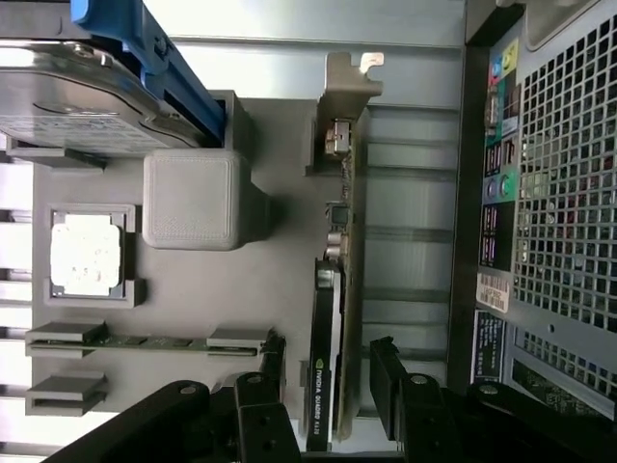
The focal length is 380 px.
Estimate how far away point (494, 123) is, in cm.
21.7
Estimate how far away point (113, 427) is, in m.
0.08
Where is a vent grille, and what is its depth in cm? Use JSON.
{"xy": [566, 231], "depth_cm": 15.3}
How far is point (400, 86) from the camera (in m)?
0.25
